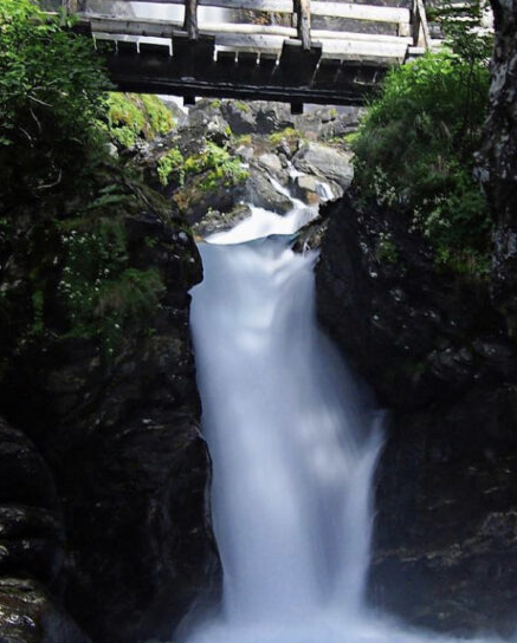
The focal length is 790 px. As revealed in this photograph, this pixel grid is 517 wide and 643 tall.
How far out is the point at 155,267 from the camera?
331 inches

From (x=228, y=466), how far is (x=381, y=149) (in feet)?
14.4

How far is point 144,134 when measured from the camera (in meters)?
19.2

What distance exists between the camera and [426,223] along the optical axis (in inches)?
324

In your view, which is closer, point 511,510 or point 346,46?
point 511,510

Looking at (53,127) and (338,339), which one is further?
(338,339)

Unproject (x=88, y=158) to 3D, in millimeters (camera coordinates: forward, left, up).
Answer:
(8228, 1819, 1732)

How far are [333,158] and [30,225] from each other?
15.3 m

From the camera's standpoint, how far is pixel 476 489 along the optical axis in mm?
8614

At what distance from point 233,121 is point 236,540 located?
16231 millimetres

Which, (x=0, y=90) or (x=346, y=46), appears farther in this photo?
(x=346, y=46)

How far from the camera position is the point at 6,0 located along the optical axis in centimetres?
808

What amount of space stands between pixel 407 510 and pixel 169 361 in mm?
3255

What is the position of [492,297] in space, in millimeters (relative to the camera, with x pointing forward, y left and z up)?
(6002, -1778, 192)

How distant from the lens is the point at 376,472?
387 inches

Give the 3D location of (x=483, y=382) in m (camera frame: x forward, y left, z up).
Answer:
(8.51, -2.38, -0.63)

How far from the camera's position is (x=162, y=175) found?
61.1 ft

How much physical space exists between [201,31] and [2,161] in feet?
13.0

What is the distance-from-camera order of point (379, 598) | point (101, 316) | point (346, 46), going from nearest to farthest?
1. point (101, 316)
2. point (379, 598)
3. point (346, 46)

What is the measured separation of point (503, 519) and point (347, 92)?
21.6ft

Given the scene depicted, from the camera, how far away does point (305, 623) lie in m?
9.13

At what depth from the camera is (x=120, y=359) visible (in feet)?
26.0

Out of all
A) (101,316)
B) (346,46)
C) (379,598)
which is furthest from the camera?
(346,46)
